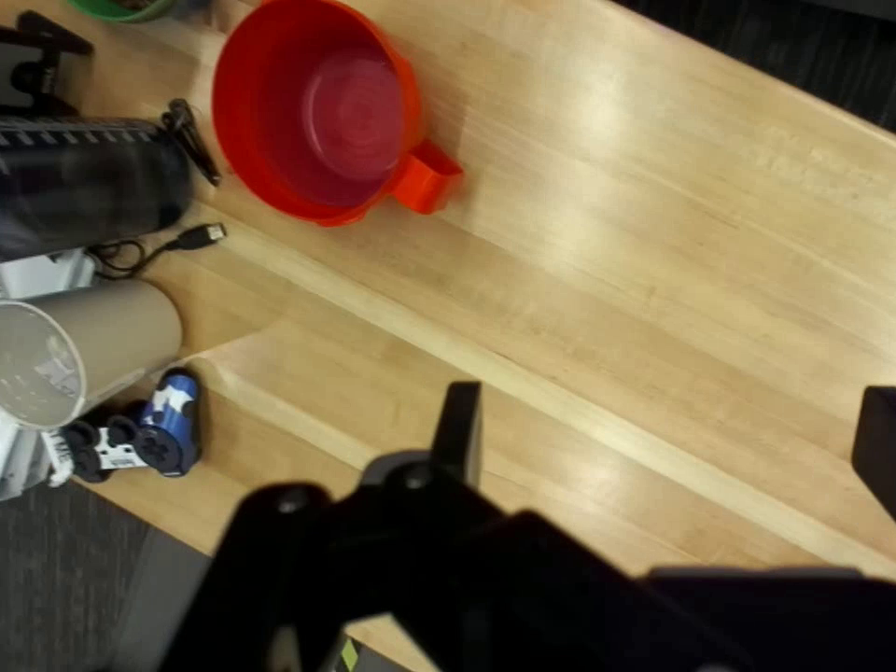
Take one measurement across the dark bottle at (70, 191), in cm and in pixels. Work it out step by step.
True size ≈ 8.7 cm
Edge pixels: (70, 118), (70, 247)
Apparent size = 247 − 118 = 129 px
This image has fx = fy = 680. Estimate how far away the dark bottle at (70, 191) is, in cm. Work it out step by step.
Depth = focal length × true size ÷ apparent size = 680 × 8.7 ÷ 129 = 45.9 cm
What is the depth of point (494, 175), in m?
0.500
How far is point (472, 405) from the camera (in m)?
0.143
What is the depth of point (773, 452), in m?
0.515
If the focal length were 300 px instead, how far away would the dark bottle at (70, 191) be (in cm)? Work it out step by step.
Depth = focal length × true size ÷ apparent size = 300 × 8.7 ÷ 129 = 20.2 cm
